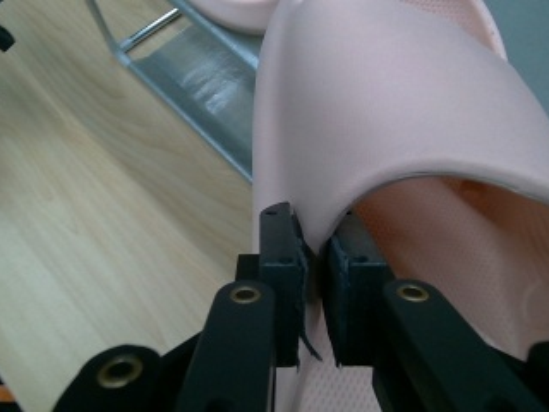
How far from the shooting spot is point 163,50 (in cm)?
45.1

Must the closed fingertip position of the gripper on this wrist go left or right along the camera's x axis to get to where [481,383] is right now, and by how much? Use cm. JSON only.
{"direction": "right", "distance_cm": 1.7}

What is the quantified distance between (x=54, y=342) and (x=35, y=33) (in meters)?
0.37

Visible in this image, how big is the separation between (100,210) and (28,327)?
0.411ft

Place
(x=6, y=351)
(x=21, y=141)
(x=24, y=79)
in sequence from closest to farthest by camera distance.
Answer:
(x=6, y=351) → (x=21, y=141) → (x=24, y=79)

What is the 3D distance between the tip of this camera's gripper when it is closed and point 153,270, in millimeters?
287

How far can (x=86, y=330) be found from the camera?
0.34 metres

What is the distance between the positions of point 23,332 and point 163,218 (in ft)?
0.54

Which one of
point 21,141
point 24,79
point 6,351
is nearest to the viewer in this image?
point 6,351

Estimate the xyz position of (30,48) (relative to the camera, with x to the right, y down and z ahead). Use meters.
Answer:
(-0.297, -0.191, 0.449)

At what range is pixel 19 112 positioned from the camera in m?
0.42

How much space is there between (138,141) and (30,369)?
0.793 feet

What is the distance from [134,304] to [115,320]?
21 mm

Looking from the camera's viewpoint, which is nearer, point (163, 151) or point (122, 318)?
point (122, 318)

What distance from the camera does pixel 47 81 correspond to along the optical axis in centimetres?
43.3

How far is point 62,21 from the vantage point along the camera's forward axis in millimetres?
464

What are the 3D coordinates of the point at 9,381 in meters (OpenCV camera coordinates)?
(-0.235, 0.156, 0.328)

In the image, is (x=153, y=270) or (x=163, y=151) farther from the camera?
(x=163, y=151)

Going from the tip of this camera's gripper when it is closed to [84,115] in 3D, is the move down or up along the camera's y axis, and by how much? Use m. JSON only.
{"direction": "up", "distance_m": 0.108}

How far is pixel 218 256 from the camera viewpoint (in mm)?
370

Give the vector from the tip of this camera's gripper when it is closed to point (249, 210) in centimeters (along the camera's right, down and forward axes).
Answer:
(-3.4, -0.2, 27.4)

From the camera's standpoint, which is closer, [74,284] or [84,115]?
[74,284]

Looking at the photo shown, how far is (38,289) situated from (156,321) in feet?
0.39

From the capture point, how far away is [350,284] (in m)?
0.07

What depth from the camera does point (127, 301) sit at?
0.35m

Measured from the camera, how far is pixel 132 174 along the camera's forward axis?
0.40 meters

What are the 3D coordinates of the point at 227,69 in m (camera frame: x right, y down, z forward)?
(-0.056, -0.163, 0.443)
